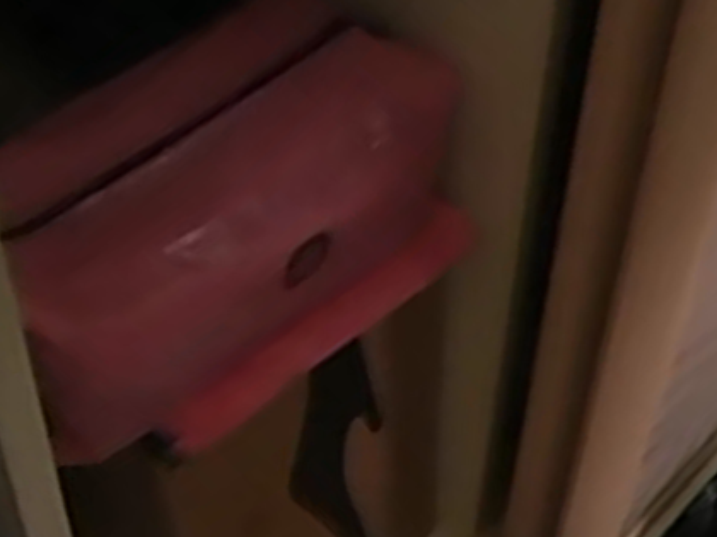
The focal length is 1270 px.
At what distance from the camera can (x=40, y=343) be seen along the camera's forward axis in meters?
0.55

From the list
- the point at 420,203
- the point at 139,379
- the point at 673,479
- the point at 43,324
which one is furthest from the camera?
the point at 673,479

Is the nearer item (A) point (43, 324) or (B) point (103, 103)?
(A) point (43, 324)

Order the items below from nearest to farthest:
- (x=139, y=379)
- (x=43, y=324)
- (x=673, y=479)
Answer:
(x=43, y=324), (x=139, y=379), (x=673, y=479)

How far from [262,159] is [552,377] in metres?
0.22

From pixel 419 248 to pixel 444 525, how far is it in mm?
328

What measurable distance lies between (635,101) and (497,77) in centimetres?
13.4

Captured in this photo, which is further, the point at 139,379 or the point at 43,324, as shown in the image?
the point at 139,379

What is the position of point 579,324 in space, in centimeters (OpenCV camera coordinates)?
(12.1, 3.1, 69.2)

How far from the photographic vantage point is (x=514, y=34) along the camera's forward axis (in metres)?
0.72

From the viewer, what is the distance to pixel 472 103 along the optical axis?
70.1 cm

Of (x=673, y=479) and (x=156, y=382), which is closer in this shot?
(x=156, y=382)

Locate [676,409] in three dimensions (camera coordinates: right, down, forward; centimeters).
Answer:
(20.9, 9.3, 82.7)

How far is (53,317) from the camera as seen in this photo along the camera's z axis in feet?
1.80

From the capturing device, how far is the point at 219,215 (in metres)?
0.61

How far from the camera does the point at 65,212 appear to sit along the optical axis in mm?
588

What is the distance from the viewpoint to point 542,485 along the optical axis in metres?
0.77

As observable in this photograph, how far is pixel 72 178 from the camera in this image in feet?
1.96

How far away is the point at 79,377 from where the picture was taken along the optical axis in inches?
22.99

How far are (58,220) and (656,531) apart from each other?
54.7 centimetres

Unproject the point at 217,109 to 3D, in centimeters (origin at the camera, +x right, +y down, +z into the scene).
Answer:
(-6.9, -7.8, 62.6)

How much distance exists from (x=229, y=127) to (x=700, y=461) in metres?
0.50

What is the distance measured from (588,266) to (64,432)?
27.8 cm
